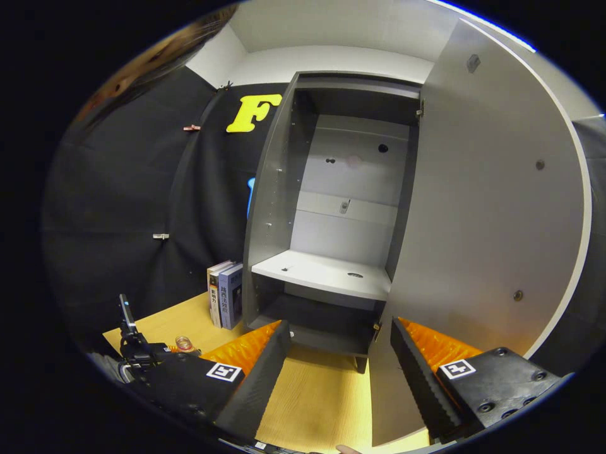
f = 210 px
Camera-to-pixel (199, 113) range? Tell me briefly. Close to 0.935 m.
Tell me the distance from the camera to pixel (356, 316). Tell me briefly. 0.619 m, roughly.
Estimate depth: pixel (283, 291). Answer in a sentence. I'd say 0.746 m.
